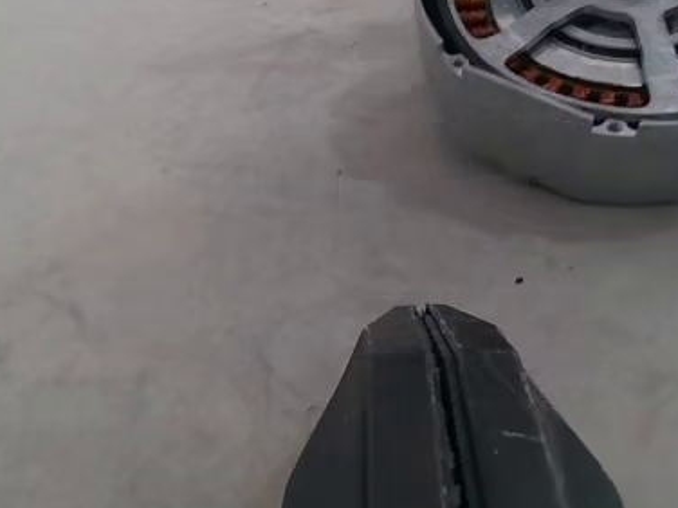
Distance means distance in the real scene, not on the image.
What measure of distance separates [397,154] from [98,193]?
58 mm

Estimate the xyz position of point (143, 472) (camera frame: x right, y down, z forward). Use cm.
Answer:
(-2.7, 3.1, 9.9)

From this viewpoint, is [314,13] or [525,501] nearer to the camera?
[525,501]

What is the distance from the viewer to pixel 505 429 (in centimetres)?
6.5

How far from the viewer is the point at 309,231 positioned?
12.7cm

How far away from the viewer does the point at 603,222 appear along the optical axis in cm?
12.1

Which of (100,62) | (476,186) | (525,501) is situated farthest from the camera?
(100,62)

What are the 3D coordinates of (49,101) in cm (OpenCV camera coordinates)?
(-6.4, -3.4, 16.0)

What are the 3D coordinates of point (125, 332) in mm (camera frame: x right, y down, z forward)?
(-34, 13, 115)

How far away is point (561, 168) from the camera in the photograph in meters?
0.120

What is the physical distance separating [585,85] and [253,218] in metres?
0.061

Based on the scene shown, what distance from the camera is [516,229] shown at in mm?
122

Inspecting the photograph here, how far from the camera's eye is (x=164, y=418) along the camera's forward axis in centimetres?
10.4

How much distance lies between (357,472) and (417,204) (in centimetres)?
7.0

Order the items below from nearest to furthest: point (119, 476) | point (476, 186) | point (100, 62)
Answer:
point (119, 476)
point (476, 186)
point (100, 62)

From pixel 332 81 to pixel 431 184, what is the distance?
0.037m

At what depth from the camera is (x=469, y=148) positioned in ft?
0.435

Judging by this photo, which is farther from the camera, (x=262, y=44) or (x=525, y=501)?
(x=262, y=44)

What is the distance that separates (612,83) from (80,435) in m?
0.099

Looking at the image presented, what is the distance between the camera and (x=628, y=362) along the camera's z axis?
0.338ft

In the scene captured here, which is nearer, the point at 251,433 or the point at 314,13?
the point at 251,433

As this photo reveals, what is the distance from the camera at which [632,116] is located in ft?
0.360
